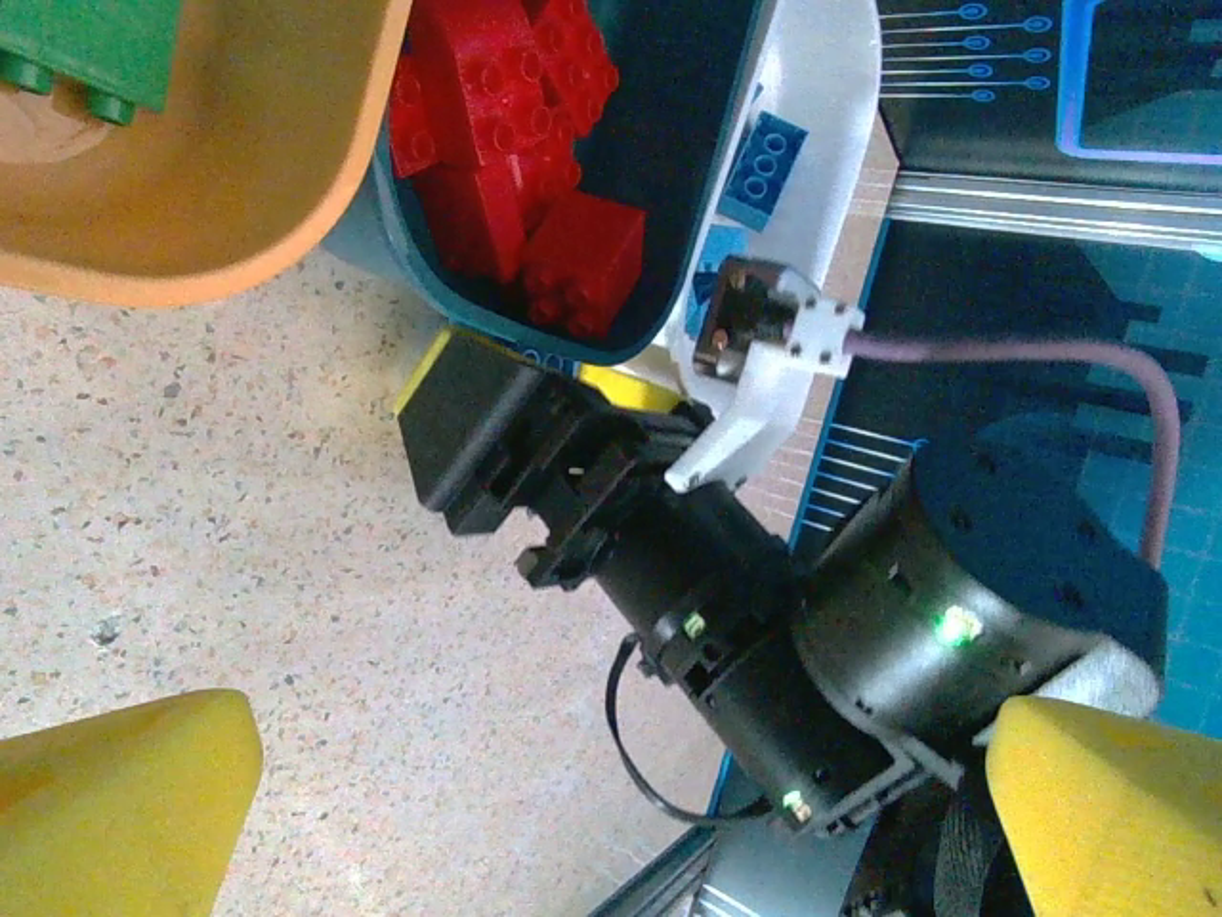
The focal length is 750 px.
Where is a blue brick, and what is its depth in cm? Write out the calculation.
Position in the image: (760, 170)
Opposite edges: (739, 221), (782, 121)
Apparent span = sqrt((782 - 739)**2 + (221 - 121)**2) = 109 px
Actual span ~ 6.7 cm
Distance from the camera = focal length * actual span / apparent span = 750 * 6.7 / 109 = 46.1 cm
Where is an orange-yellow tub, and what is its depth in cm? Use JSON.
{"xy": [180, 209], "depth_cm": 16.6}
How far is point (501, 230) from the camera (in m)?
0.25
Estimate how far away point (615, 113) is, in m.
0.31
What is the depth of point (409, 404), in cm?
24.5
